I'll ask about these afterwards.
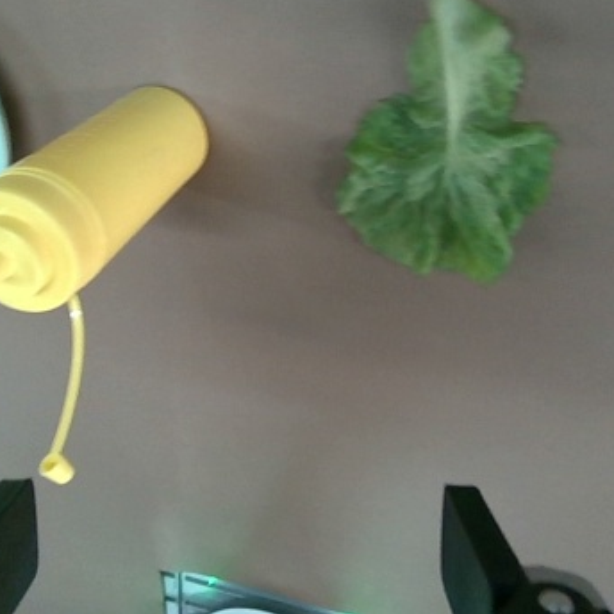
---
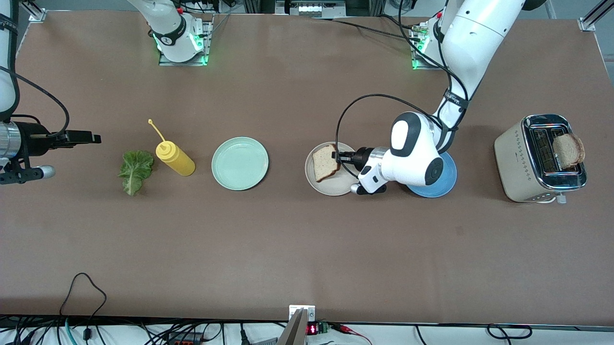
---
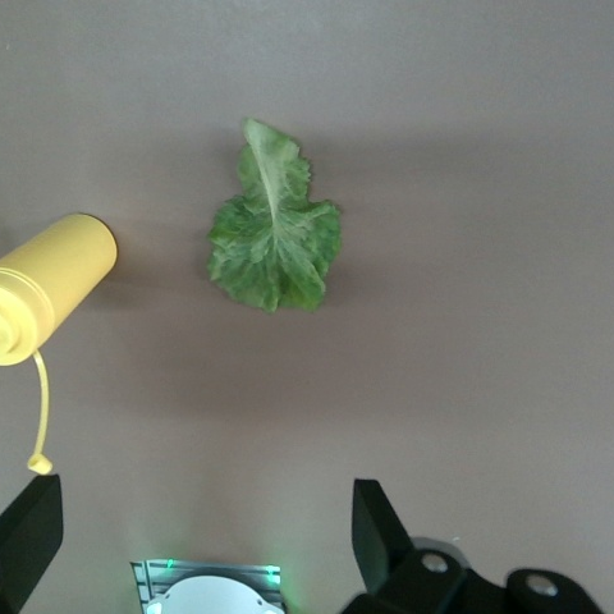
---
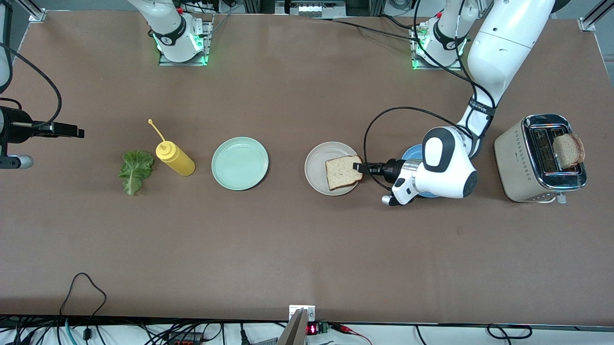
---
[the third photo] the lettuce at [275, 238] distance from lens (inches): 16.9
